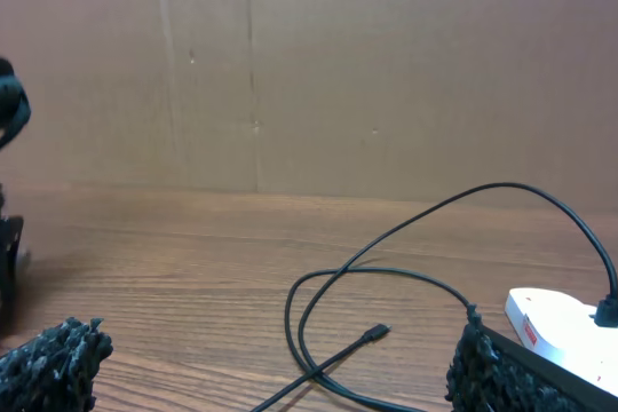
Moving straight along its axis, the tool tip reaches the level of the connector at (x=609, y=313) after 0.137 metres.
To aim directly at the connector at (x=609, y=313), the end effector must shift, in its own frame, down.
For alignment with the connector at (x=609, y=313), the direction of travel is right.
